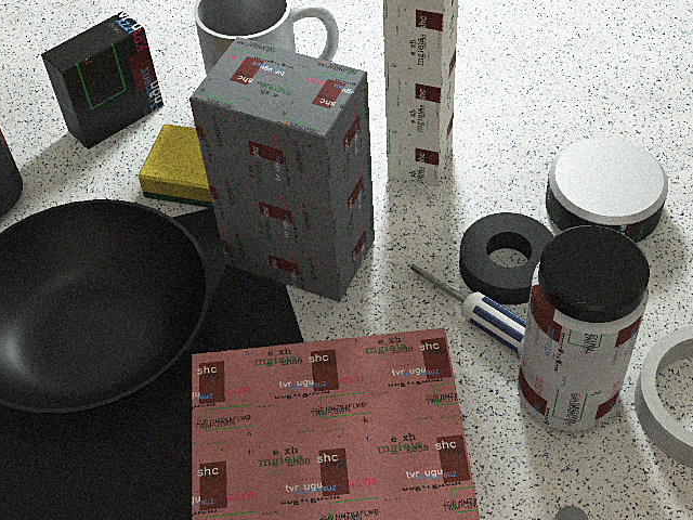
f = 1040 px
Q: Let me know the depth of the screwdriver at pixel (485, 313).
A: around 69.0cm
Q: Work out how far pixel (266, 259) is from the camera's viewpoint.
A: around 72.3cm
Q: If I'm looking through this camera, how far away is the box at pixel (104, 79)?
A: around 80.0cm
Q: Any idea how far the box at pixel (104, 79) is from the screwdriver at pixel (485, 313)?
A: around 34.4cm
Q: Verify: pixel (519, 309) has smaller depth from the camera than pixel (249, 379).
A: nope
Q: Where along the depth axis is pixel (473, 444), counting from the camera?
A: around 65.3cm
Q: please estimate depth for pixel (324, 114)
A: around 61.0cm
